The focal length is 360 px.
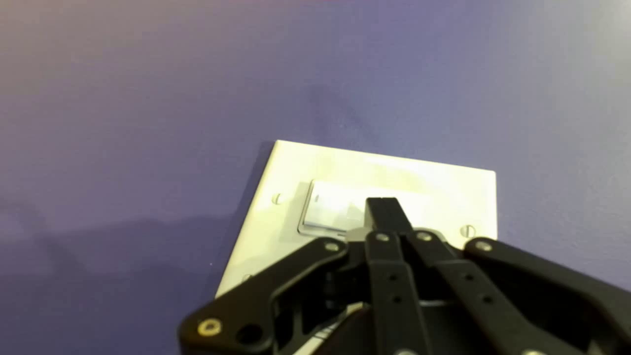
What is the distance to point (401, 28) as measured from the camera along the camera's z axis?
285 millimetres

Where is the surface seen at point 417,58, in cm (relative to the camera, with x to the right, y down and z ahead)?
(7.2, -8.8, 26.2)

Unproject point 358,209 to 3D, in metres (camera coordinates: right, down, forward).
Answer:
(0.021, 0.016, 0.186)

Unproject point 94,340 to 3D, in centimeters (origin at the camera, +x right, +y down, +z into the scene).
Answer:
(-10.6, 7.7, 17.3)

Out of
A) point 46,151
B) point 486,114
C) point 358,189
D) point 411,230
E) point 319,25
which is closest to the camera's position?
point 411,230

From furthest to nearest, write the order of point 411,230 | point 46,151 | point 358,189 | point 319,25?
1. point 319,25
2. point 46,151
3. point 358,189
4. point 411,230

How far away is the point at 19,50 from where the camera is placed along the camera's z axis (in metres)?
0.329

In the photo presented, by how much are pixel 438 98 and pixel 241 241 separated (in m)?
0.154

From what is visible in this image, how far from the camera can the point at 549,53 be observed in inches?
9.89

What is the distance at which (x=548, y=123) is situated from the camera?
0.217 m

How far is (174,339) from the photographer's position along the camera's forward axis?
0.079m

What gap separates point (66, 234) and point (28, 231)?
0.025 meters

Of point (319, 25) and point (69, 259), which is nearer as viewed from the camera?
point (69, 259)

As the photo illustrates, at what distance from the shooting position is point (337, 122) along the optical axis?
0.772 feet

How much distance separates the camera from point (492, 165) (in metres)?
0.205

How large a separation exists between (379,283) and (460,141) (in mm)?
148

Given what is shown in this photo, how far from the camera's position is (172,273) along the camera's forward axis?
0.188 metres

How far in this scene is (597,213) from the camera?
0.183 meters

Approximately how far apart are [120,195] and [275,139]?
0.329 feet

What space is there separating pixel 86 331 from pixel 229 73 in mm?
190

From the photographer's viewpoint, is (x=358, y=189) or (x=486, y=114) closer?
(x=358, y=189)

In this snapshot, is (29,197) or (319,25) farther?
(319,25)
